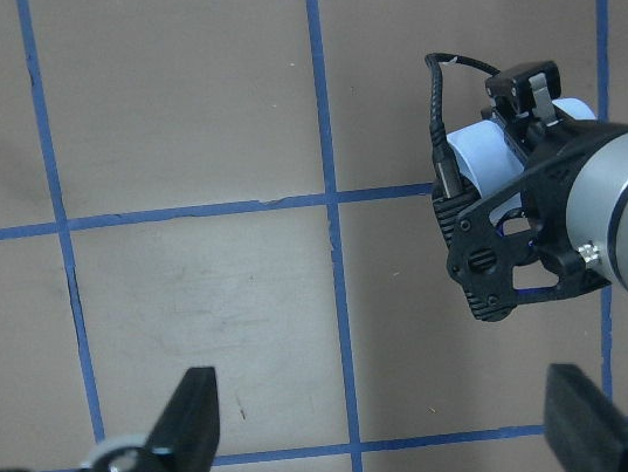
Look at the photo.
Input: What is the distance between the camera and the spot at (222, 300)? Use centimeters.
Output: 49.9 cm
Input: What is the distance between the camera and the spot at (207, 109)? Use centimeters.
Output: 47.5 cm
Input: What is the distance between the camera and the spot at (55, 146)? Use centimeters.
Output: 48.6 cm
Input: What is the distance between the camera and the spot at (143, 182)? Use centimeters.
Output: 48.7 cm
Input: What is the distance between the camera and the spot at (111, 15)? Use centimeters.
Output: 46.8 cm
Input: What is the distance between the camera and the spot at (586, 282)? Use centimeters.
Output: 25.2 cm
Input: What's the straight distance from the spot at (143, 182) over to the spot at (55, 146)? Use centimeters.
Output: 8.0 cm
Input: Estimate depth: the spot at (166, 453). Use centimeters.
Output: 11.0 cm
